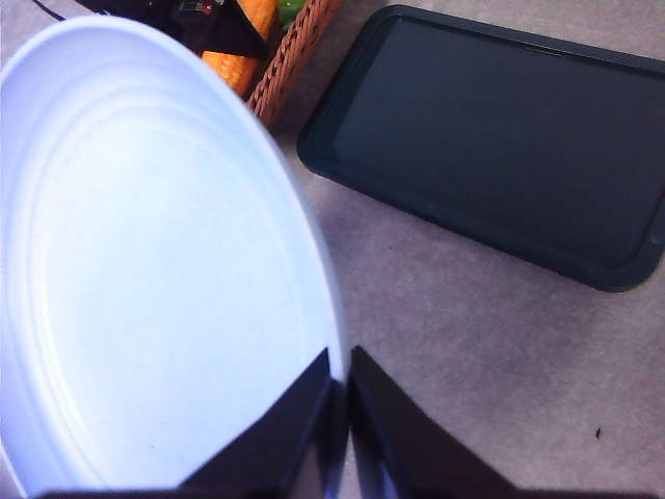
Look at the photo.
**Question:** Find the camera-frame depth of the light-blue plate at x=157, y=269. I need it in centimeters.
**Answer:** Depth: 17.6 cm.

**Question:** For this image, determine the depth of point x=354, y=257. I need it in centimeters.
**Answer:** It's roughly 34.5 cm from the lens.

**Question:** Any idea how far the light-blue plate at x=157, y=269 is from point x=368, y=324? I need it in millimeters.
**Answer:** About 179 mm, straight-line.

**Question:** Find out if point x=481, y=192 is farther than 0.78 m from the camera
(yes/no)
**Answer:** No.

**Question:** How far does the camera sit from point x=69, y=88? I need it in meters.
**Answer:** It's about 0.171 m away.

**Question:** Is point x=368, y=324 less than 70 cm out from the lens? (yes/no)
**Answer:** Yes.

